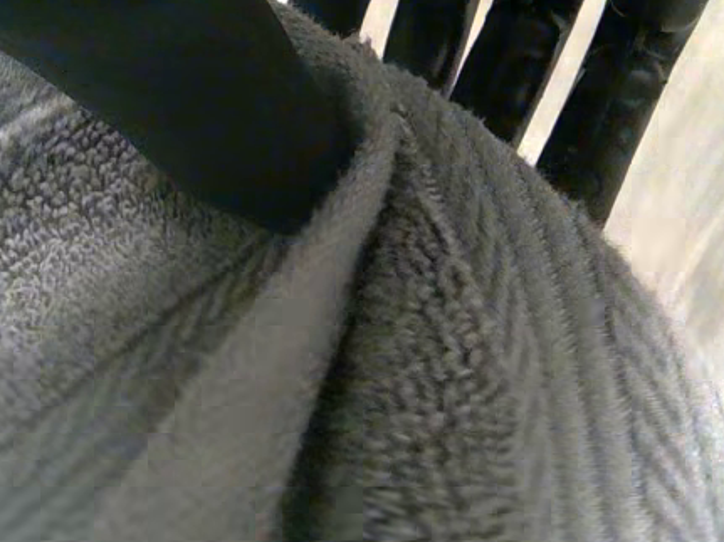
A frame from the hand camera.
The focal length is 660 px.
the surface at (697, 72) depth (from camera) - 580 mm
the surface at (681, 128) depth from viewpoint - 590 mm
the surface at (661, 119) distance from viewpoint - 601 mm
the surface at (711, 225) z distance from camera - 575 mm
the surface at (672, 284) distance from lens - 597 mm
